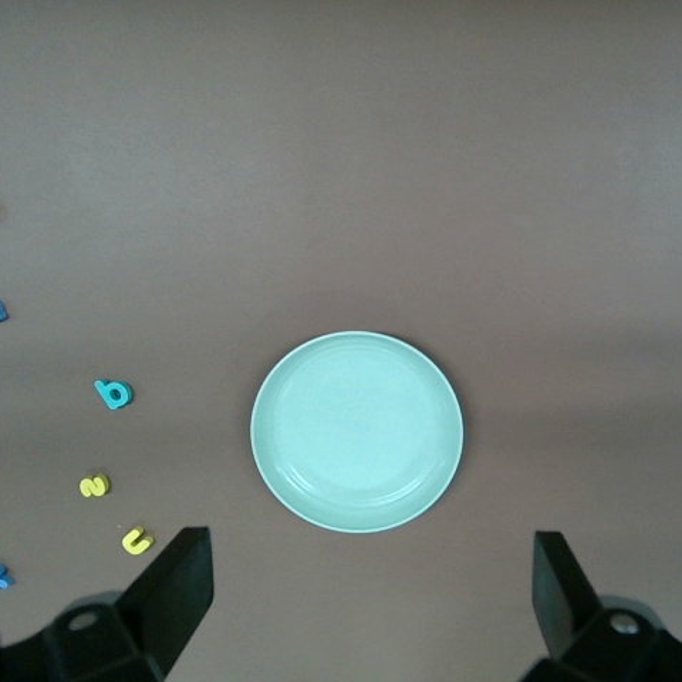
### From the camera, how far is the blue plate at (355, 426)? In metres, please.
0.535

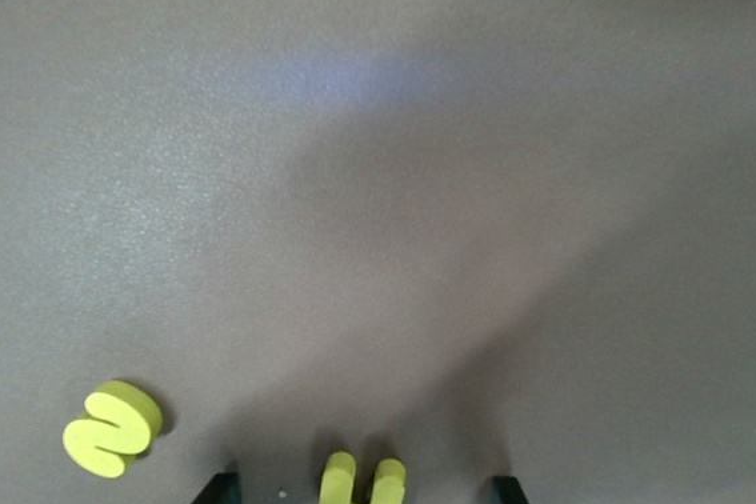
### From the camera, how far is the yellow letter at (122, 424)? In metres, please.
0.136

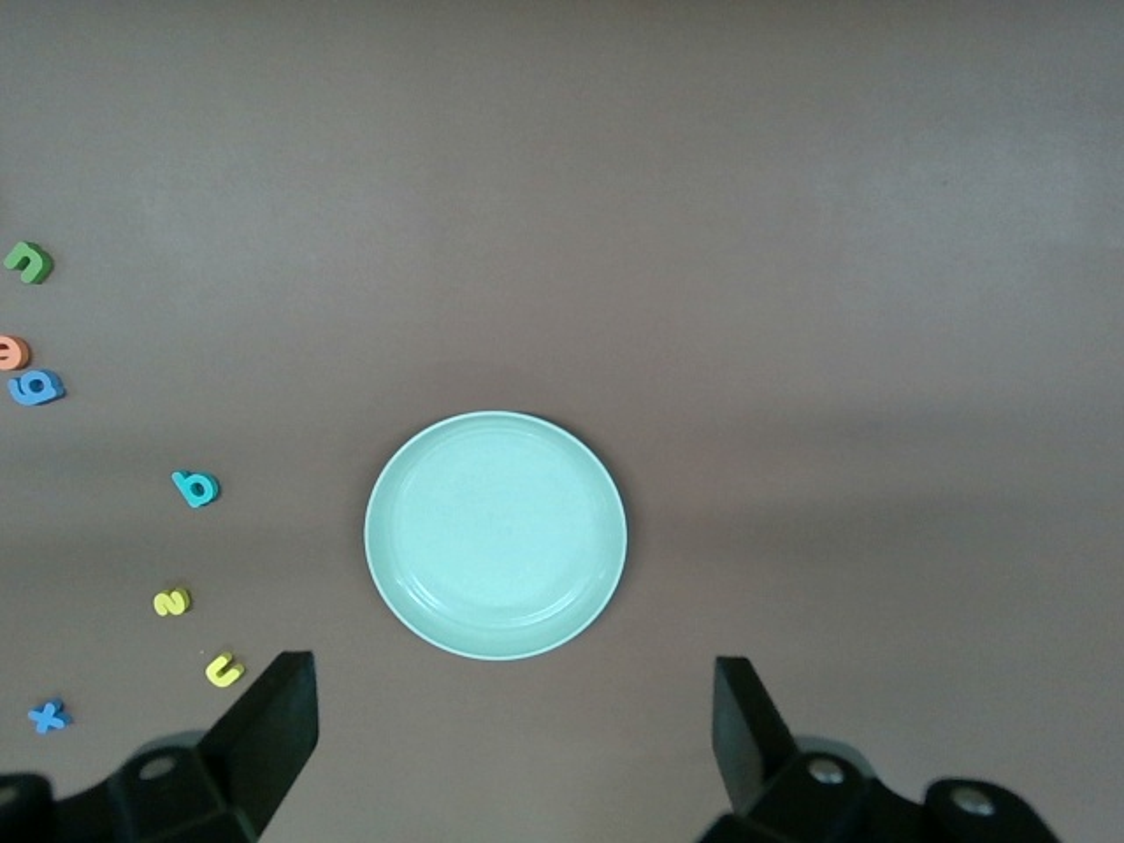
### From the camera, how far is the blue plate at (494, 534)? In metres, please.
0.536

